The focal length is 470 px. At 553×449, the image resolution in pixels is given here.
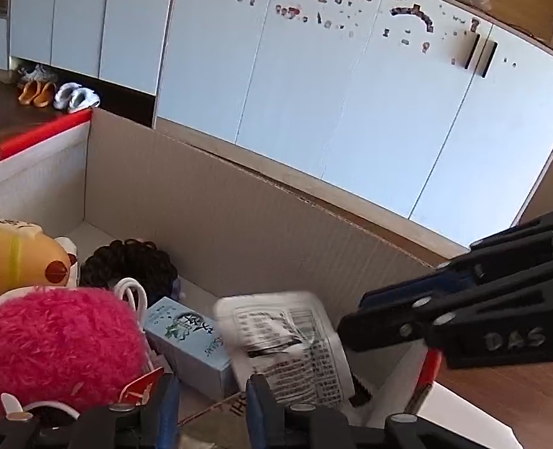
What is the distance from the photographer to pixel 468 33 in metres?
1.475

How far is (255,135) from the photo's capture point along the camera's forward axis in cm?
195.3

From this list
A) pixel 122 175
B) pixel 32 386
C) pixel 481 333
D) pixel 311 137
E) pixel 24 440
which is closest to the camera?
pixel 24 440

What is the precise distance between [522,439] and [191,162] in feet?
4.752

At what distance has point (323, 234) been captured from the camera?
27.4cm

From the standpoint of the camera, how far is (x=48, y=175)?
0.970 ft

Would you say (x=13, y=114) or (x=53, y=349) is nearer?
(x=53, y=349)

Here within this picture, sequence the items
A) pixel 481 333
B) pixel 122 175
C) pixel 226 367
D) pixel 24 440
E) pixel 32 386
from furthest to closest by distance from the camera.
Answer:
pixel 122 175 → pixel 226 367 → pixel 32 386 → pixel 481 333 → pixel 24 440

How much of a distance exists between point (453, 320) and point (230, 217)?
17.8 cm

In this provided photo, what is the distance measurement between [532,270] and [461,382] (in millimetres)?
1404

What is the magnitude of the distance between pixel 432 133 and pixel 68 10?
5.648 ft

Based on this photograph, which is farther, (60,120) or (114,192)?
(114,192)

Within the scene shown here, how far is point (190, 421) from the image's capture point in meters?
0.191

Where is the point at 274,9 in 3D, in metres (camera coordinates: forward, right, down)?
(1.660, 0.015, -0.830)

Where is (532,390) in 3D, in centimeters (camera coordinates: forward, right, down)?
(141.8, 94.2, 55.7)

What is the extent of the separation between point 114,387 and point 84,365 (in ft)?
0.062

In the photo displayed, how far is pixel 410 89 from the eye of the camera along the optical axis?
1.648 meters

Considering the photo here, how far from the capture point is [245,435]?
0.190m

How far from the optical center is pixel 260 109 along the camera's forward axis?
1889mm

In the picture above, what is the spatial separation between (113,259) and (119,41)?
1933mm

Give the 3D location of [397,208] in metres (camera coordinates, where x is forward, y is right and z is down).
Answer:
(1.899, 0.504, -0.072)

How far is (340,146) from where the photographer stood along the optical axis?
185.2 centimetres

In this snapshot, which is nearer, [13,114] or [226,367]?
[226,367]
